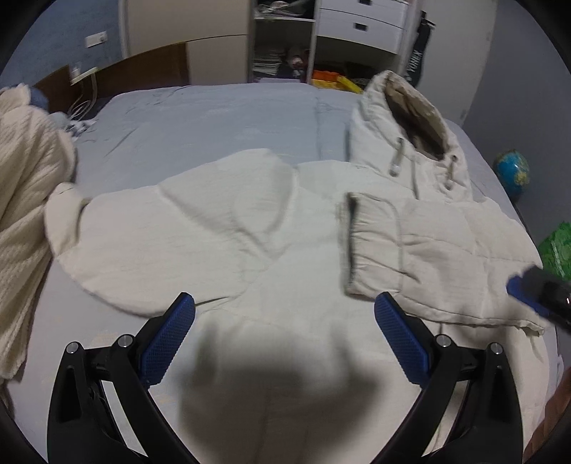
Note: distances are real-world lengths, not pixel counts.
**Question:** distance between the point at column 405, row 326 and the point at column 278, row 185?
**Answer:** The point at column 405, row 326 and the point at column 278, row 185 are 19.2 cm apart.

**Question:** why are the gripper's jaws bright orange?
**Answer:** they're not orange, they're black

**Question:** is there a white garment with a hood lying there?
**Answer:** yes, there is

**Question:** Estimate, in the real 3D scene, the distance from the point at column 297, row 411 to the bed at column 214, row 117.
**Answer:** The point at column 297, row 411 and the bed at column 214, row 117 are 57.0 cm apart.

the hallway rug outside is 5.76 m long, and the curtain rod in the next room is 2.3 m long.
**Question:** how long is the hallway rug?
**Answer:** the hallway rug is 5.76 m long.

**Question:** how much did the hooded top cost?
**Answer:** can't tell from a photo

